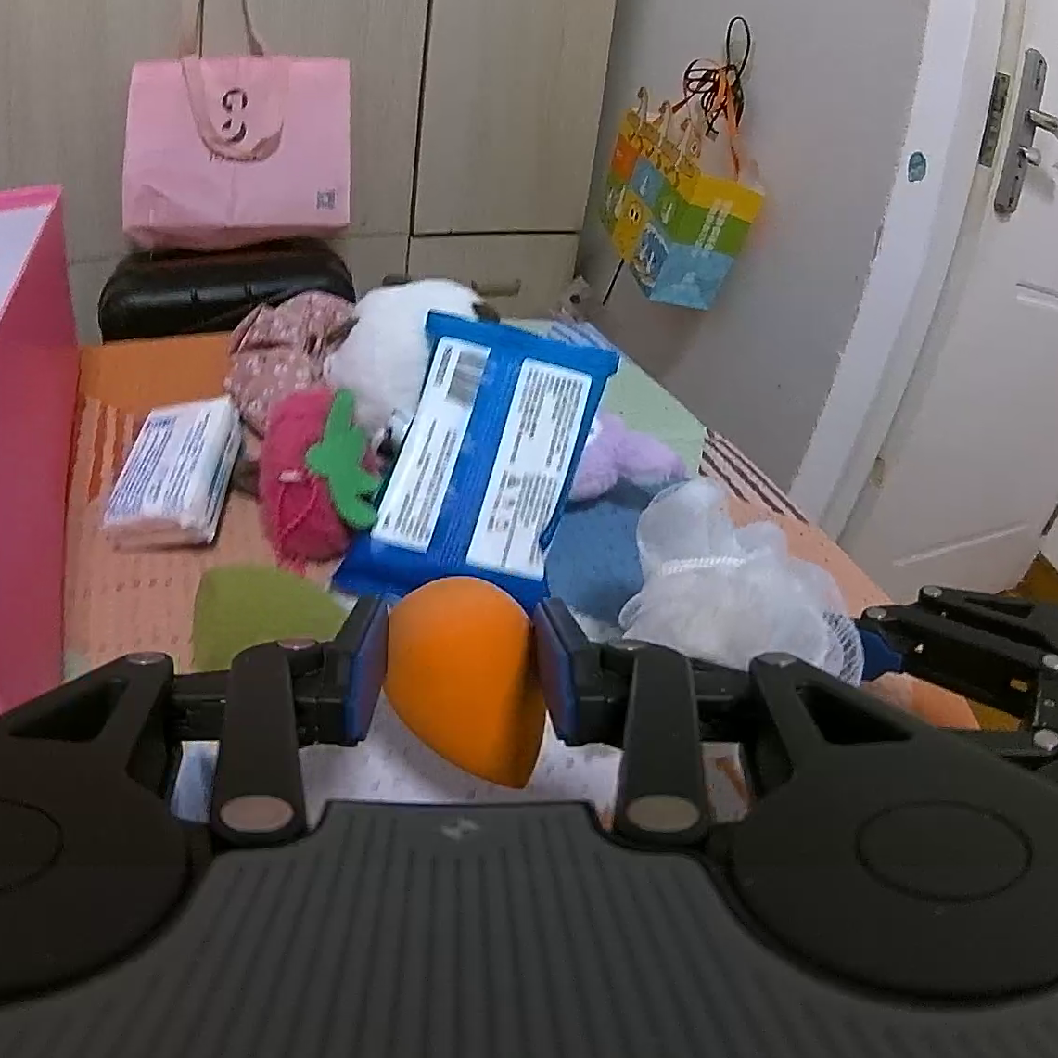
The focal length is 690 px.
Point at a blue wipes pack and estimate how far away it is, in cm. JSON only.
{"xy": [494, 446], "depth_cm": 26.5}
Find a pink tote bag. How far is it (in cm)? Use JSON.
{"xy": [235, 140], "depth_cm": 82.4}
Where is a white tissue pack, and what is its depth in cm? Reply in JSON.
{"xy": [174, 474], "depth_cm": 25.5}
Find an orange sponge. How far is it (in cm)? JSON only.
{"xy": [471, 678], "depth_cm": 14.8}
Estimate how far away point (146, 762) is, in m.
0.073
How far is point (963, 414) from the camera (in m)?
0.796
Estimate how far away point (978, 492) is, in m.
0.924
